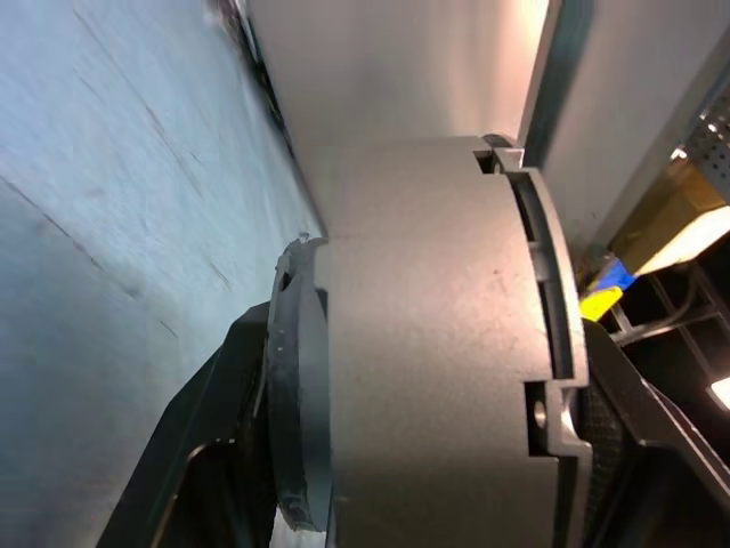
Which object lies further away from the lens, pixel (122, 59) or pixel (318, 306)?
Pixel (122, 59)

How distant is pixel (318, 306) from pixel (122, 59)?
6.0 inches

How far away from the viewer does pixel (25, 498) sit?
2.9 inches

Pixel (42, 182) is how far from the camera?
4.0 inches

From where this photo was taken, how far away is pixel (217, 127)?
11.2 inches

